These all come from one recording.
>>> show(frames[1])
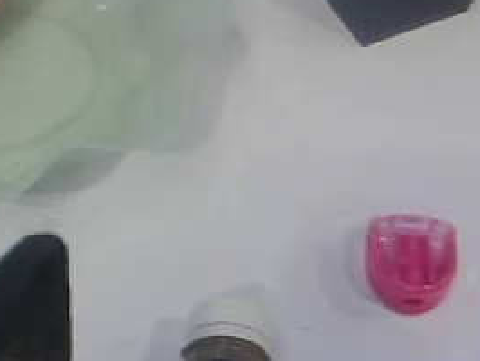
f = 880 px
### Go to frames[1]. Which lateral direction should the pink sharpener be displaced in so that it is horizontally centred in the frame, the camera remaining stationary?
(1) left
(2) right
1

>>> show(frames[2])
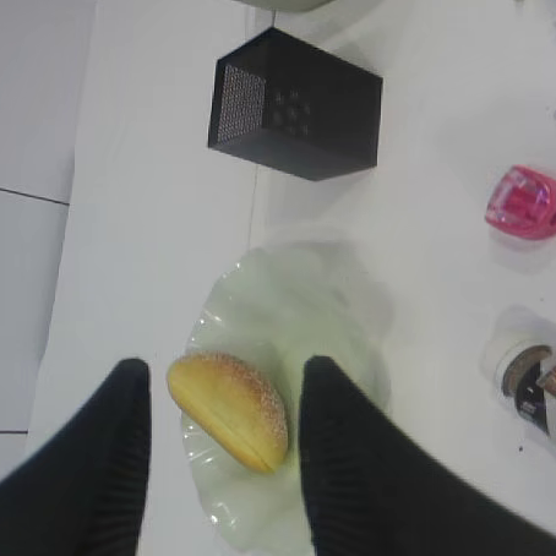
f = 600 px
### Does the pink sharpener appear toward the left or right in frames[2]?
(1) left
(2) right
2

